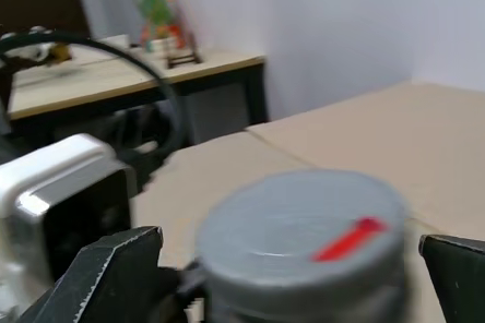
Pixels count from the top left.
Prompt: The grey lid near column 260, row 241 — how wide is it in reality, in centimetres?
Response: 4.6 centimetres

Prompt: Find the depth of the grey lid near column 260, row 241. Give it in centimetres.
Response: 9.6 centimetres

